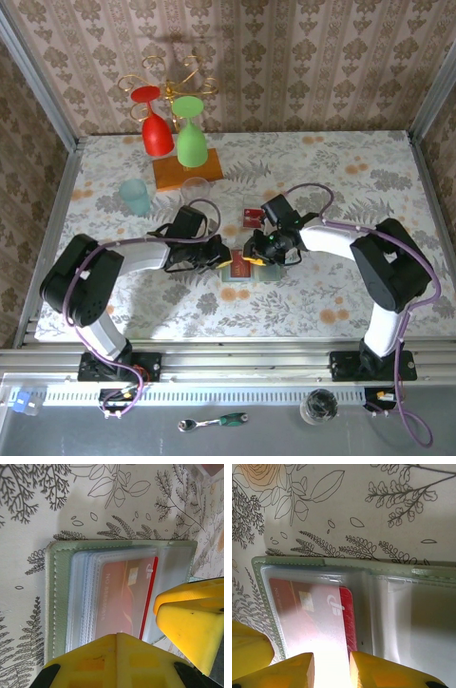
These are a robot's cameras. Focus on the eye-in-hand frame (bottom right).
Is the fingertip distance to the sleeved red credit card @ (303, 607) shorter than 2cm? no
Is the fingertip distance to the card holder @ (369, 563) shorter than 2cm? no
